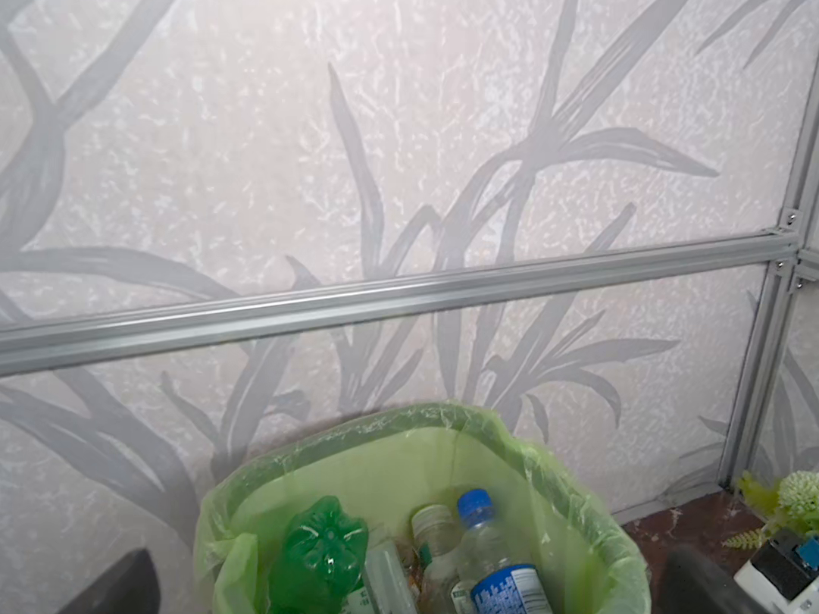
If the blue-capped bottle at (498, 594) and the green bottle at (313, 568) were both pushed rightward across the camera's view, which of the blue-capped bottle at (498, 594) or the green bottle at (313, 568) would be in the lead?
[1] the green bottle
[2] the blue-capped bottle
Answer: 2
In a horizontally flipped copy of this photo, is the blue-capped bottle at (498, 594) to the right or left of the green bottle at (313, 568)?
[1] left
[2] right
Answer: 1
